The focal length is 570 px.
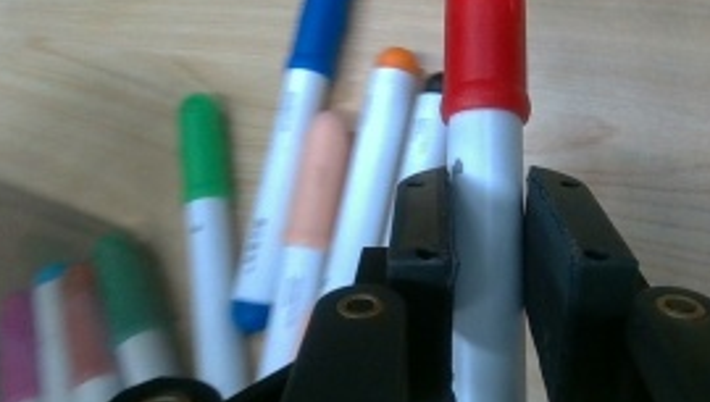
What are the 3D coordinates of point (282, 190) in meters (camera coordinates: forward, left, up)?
(0.195, 0.023, 0.004)

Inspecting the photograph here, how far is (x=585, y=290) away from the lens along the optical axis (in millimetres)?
71

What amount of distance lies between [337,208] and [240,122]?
0.069m

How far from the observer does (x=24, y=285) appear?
8.94 inches

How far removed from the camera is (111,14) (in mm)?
297

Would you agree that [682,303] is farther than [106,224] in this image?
No

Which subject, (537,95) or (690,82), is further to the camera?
(537,95)

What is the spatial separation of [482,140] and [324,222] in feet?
0.318

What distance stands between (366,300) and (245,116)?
0.555ft

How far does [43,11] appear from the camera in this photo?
32.9 centimetres

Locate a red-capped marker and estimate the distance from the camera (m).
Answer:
(485,127), 0.094 m

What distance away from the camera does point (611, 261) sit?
70 mm

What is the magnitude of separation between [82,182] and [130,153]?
0.029 m

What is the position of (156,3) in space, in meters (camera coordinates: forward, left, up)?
(0.281, 0.092, 0.093)

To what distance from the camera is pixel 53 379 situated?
0.216 metres

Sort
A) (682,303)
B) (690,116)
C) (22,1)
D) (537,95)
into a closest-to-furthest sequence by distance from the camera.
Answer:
(682,303)
(690,116)
(537,95)
(22,1)

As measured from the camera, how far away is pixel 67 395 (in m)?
0.211

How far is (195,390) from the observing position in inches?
2.56
